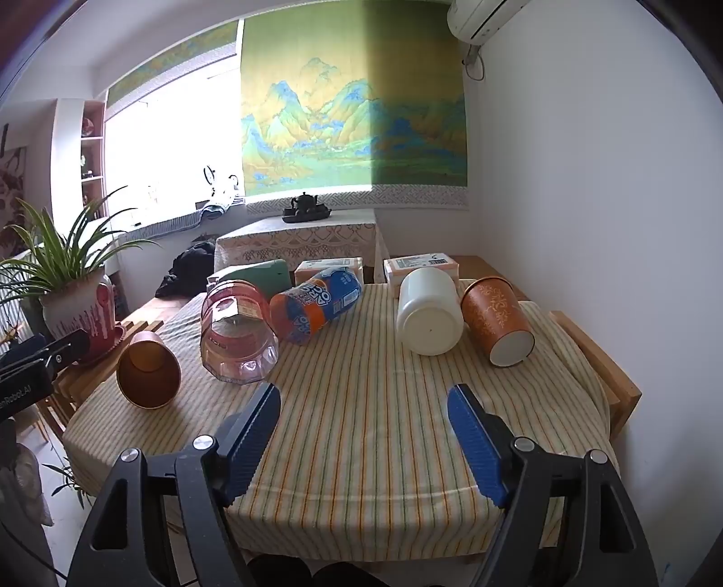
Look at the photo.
farther of pixel (401, 542) and pixel (509, 178): pixel (509, 178)
depth at pixel (264, 464): 17.8 cm
farther from camera (pixel (429, 307) vs pixel (266, 486)): pixel (429, 307)
distance camera to pixel (131, 369): 23.8 cm
